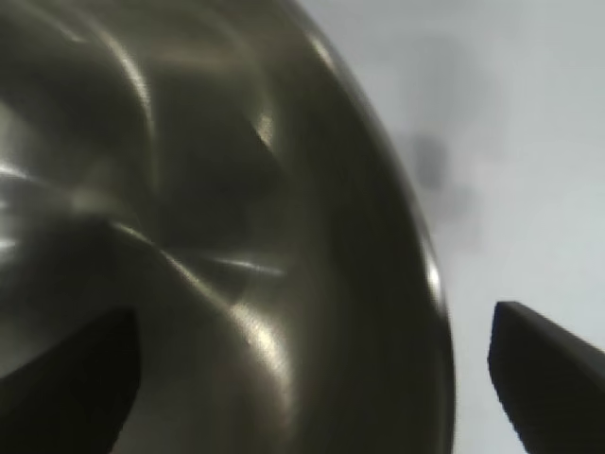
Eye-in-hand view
- distance camera the surface at (482, 388)
I need it in cm.
- 18.8 cm
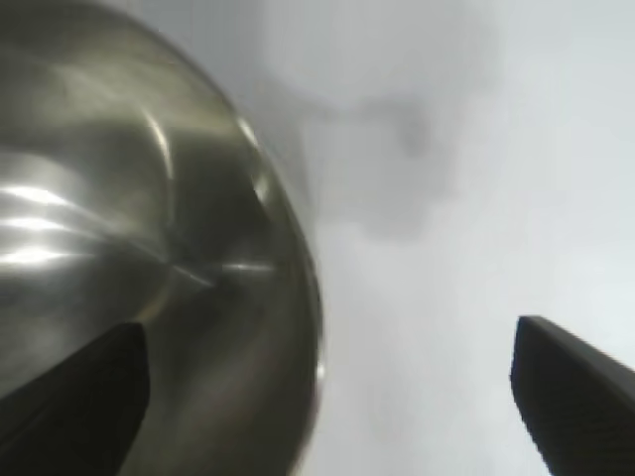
- distance camera the surface at (405, 130)
I need it in cm.
- 22.4 cm
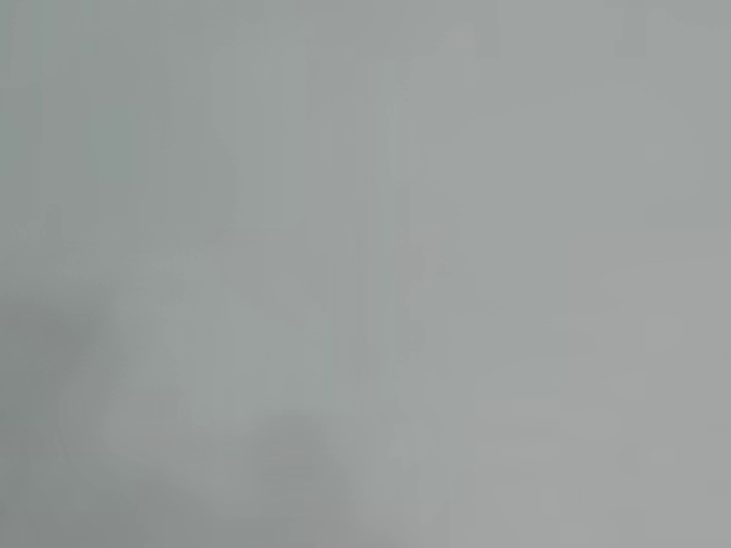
- distance camera the surface at (612, 230)
I need it in cm.
- 46.5 cm
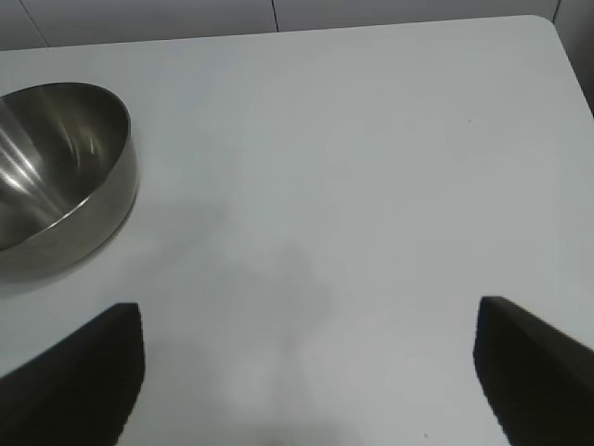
- distance camera the surface at (259, 133)
I need it in cm.
- 52.7 cm
